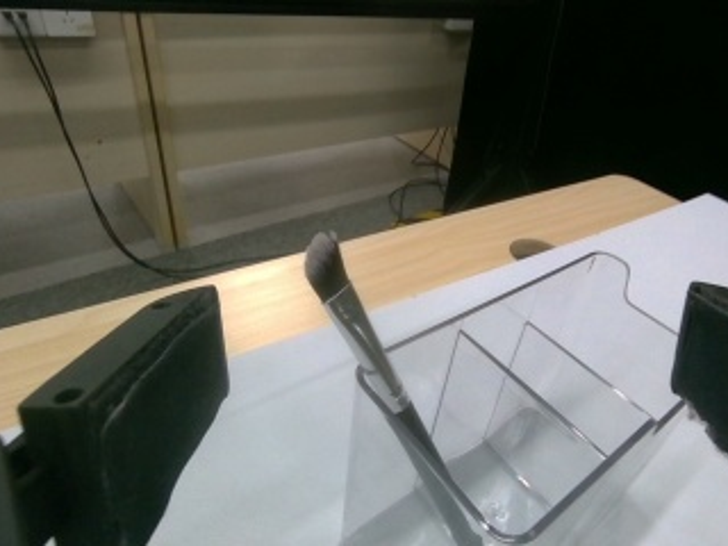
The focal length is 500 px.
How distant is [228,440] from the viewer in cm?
22.7

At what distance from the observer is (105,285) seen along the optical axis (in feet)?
4.430

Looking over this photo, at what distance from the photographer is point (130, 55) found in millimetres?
1118

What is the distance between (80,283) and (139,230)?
0.249 metres

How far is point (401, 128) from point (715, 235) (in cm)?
134.3

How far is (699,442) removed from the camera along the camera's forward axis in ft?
0.802

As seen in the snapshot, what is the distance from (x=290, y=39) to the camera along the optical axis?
1298 millimetres

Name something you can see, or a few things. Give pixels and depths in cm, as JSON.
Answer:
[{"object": "brush", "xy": [365, 342], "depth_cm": 12.5}, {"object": "organizer", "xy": [553, 381], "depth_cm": 18.3}]

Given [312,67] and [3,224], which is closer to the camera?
[312,67]

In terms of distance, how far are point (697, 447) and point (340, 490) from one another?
18.5cm

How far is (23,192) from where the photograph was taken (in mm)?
1143

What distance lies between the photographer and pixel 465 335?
0.157 meters

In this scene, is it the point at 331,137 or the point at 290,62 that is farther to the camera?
the point at 331,137

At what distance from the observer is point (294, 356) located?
0.271 m

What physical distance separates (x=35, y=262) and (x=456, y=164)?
1.170 meters

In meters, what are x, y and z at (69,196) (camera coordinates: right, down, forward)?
(-0.929, -0.241, 1.629)

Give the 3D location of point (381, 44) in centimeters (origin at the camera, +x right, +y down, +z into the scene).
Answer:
(5.2, -67.5, 145.3)

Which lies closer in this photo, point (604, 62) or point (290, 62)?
point (604, 62)
